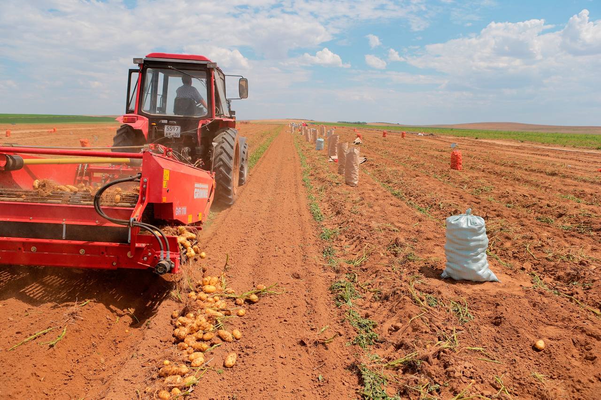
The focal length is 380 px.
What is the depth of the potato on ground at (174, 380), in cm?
265.0
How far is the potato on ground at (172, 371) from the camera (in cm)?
271.7
